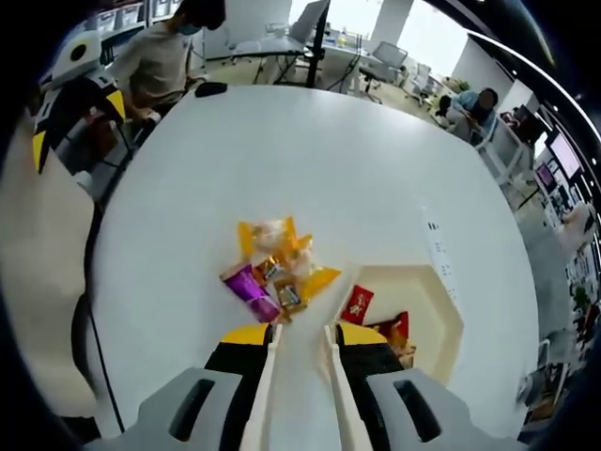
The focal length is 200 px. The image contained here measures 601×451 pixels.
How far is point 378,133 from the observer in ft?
1.409

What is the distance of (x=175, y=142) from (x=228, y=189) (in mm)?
200

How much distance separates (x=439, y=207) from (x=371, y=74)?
2314 mm

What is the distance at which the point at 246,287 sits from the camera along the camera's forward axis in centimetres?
20.2

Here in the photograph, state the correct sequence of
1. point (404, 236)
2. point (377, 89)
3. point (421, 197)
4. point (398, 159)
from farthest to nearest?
point (377, 89), point (398, 159), point (421, 197), point (404, 236)

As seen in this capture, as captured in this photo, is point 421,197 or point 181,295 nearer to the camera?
point 181,295

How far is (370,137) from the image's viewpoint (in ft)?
1.347

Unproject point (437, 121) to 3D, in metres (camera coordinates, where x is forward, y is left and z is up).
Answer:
(2.533, -2.351, 1.931)

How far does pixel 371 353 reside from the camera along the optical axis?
0.073 meters

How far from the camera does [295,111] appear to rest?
42.0 cm

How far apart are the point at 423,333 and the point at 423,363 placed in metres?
0.045

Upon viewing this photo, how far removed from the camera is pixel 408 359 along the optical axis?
0.179 meters

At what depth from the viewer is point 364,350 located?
0.248 feet

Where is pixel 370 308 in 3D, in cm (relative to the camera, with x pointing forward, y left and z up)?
(21.9, -8.1, -9.4)

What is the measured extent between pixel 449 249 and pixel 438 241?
0.032 metres

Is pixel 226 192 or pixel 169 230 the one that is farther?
pixel 226 192

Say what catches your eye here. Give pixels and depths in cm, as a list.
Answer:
- container (442,311): 21.8 cm

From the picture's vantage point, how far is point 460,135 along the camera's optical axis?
52.76 inches
